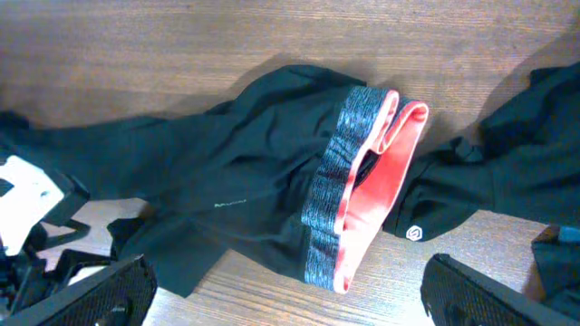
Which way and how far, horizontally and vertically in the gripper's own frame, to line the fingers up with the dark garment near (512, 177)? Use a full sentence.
Aligning the claw with the dark garment near (512, 177) in gripper coordinates takes 22.2 cm right and 6.2 cm down.

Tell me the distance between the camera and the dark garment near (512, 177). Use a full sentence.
As far as I can tell, the dark garment near (512, 177) is 28.8 cm from the camera.

